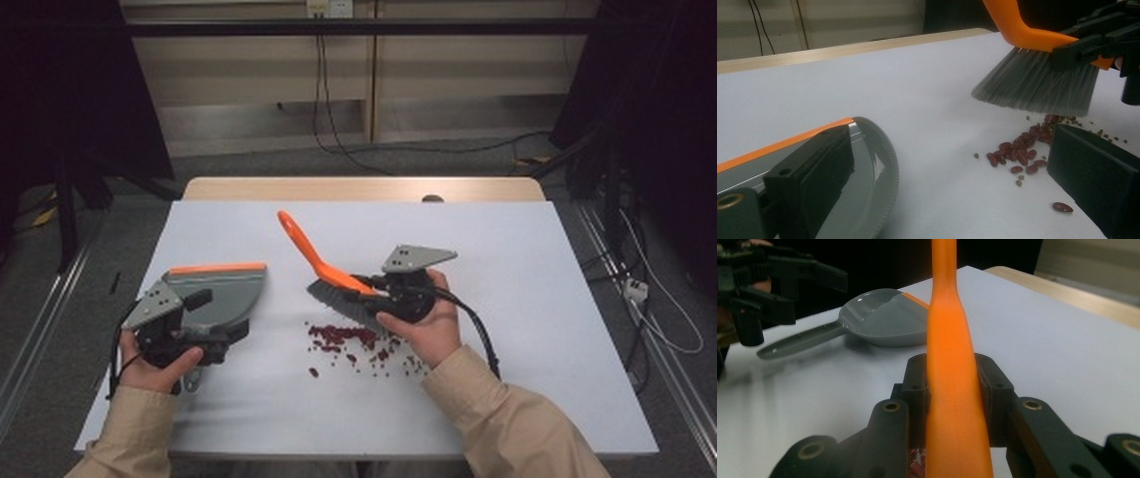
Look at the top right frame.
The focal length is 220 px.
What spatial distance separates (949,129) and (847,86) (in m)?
0.160

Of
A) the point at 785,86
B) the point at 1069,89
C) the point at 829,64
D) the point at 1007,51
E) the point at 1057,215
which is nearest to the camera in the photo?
the point at 1057,215

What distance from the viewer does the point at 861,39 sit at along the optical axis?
1.548 metres

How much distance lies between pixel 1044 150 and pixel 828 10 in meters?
1.484

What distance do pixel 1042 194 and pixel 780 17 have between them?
1462 millimetres

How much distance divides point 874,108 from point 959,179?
14.3cm

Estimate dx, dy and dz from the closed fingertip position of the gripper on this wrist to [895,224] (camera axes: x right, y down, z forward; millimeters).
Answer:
(-36, 74, 53)

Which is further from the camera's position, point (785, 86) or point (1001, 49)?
point (1001, 49)

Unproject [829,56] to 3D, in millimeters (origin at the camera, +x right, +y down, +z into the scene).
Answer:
(-194, -124, 421)

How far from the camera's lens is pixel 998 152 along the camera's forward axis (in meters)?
0.241

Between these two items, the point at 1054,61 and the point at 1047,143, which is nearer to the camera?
the point at 1054,61

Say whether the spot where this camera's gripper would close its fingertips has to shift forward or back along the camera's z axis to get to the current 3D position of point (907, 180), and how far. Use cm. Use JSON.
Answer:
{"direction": "forward", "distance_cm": 8.6}

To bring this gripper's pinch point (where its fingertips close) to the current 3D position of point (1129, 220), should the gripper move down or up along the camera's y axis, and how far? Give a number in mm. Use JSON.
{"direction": "down", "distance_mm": 21}

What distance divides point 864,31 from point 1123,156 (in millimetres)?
1679

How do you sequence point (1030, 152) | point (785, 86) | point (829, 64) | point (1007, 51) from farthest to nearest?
point (1007, 51) → point (829, 64) → point (785, 86) → point (1030, 152)

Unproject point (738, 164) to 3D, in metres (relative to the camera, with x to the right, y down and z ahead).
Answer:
(-0.162, 0.038, 0.182)

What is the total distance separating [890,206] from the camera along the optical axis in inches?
5.65

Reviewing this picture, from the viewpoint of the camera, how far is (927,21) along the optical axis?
161.3cm

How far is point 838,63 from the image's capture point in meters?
0.360

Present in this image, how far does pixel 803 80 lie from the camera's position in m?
0.308

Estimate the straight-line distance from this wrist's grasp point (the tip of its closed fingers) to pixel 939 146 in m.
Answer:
0.128

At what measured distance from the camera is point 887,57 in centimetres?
40.1

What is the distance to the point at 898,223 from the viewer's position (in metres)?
0.168

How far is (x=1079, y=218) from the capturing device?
0.625 feet

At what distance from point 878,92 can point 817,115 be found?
3.46 inches

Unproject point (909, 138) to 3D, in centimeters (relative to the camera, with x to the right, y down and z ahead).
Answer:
(-2.2, 2.1, 24.2)
